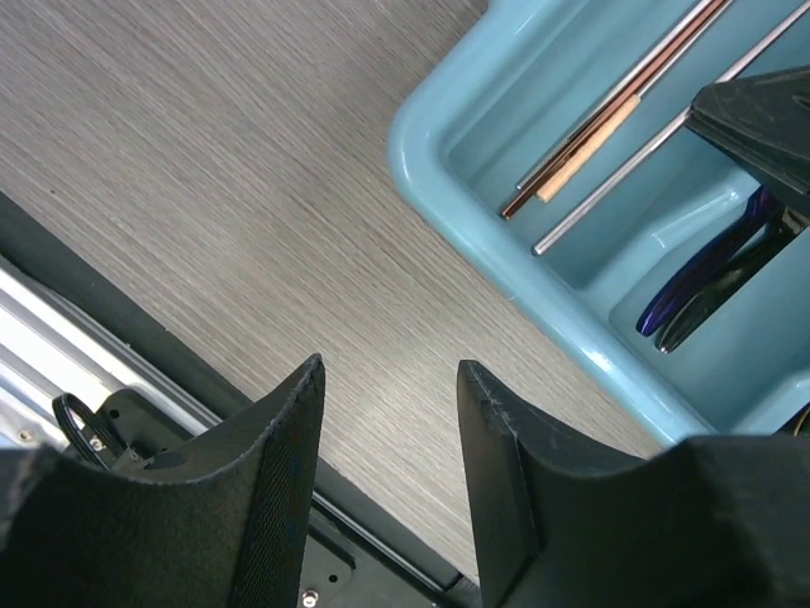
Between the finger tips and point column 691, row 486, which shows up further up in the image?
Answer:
the finger tips
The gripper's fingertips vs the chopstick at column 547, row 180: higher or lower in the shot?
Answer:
lower
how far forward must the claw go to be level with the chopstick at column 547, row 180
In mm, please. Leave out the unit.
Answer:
163
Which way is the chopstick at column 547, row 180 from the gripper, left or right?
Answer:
right
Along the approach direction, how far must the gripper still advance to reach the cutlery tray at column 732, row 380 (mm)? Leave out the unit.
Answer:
74
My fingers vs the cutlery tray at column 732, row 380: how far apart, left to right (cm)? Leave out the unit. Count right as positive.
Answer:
20.2
